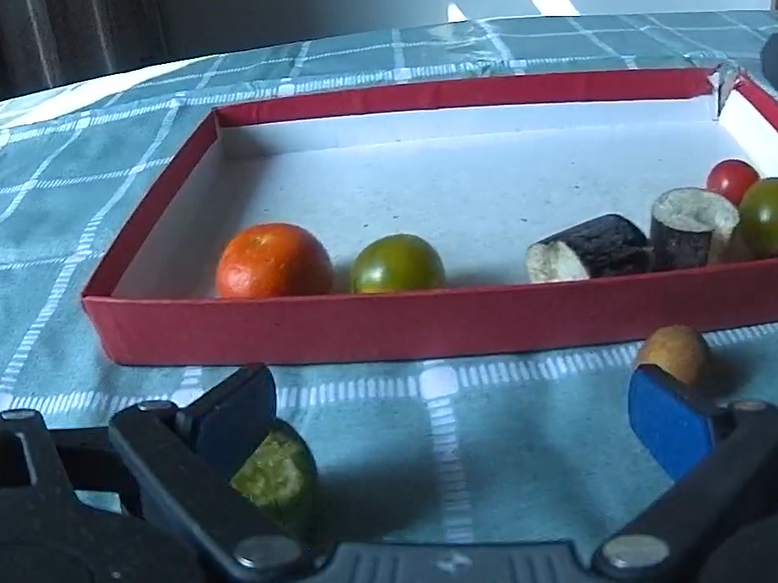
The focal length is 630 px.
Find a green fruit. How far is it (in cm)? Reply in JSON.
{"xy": [398, 262], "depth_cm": 21.7}
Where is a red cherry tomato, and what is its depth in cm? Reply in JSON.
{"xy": [735, 171], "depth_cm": 27.4}
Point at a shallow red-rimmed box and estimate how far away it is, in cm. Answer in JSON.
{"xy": [482, 167], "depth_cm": 33.3}
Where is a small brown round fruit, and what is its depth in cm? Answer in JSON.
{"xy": [674, 349], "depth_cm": 18.1}
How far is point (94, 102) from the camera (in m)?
0.519
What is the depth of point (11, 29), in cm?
79.2
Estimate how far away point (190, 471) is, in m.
0.077
